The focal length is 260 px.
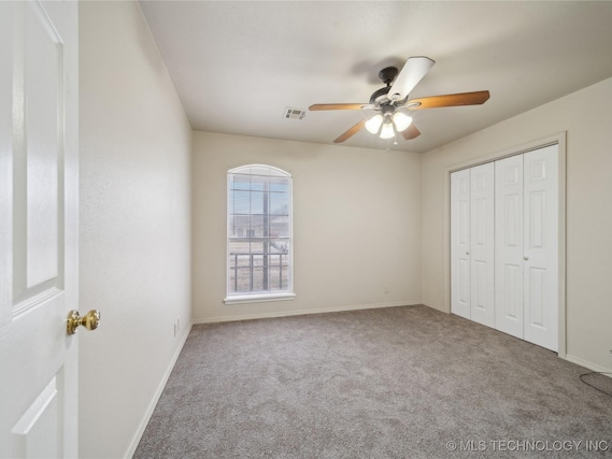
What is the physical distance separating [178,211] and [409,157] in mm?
3642

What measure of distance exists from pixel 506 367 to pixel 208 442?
2.55m

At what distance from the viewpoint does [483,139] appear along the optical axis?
11.1 ft

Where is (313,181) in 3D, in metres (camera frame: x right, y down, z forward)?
(0.11, -0.72, 3.88)

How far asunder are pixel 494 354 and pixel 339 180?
2.78 metres

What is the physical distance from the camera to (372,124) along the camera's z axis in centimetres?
228

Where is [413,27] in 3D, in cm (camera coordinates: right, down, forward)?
(69, -130, 169)

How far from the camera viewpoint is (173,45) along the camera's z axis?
1825 millimetres

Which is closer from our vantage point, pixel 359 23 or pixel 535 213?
pixel 359 23

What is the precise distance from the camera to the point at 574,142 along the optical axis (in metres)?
2.56

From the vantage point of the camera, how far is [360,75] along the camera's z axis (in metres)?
2.21

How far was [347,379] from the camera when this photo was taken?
2.17m

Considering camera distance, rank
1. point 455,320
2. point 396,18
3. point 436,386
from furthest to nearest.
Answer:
point 455,320 > point 436,386 > point 396,18

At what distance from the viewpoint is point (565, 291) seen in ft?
8.62

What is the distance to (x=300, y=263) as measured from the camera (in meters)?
3.82

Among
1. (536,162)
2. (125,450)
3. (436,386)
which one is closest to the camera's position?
(125,450)

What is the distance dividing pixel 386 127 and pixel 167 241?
2131 millimetres

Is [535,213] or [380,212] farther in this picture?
[380,212]

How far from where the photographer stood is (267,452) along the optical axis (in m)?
1.47

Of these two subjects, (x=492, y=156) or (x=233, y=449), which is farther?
(x=492, y=156)

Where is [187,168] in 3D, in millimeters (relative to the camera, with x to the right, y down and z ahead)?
(-1396, -722, 3033)

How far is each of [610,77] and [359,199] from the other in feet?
8.73

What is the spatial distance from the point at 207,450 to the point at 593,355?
3274mm
